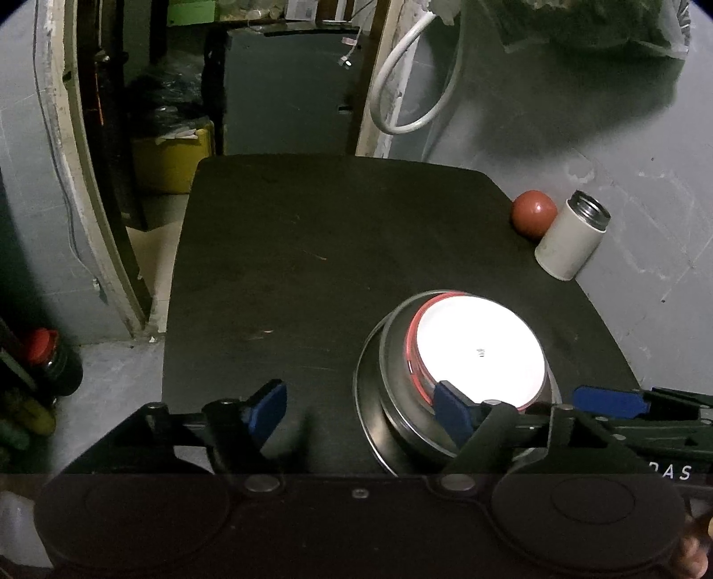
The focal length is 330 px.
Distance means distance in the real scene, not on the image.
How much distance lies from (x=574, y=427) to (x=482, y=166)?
59.8cm

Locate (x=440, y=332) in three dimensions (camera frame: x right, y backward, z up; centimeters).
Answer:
(4.7, -18.9, -1.6)

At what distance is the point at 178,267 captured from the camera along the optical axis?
0.907 ft

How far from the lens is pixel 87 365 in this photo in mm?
884

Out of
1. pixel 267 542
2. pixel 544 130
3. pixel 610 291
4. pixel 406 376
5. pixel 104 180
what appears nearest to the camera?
pixel 267 542

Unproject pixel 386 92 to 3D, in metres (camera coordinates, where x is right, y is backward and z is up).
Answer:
(0.061, -0.641, 0.478)

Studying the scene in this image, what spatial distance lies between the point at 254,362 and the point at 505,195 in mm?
483

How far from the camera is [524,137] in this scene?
452 millimetres

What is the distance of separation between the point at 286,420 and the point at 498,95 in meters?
0.615

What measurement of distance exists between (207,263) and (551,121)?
50.8 centimetres

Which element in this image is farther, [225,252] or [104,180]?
[104,180]

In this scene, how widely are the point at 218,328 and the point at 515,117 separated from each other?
554 millimetres

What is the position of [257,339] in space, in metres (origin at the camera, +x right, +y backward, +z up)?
(-0.079, -0.248, -0.027)

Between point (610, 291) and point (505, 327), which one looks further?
point (610, 291)

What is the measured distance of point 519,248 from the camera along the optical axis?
0.409m

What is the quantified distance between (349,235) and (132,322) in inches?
38.86

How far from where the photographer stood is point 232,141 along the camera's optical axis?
3.234 ft

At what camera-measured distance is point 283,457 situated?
0.195 meters

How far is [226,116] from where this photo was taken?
0.900 m

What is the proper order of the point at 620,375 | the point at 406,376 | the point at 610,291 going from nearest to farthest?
the point at 406,376
the point at 620,375
the point at 610,291

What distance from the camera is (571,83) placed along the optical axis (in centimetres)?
33.0

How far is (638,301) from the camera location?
0.995ft

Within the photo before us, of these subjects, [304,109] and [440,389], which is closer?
[440,389]
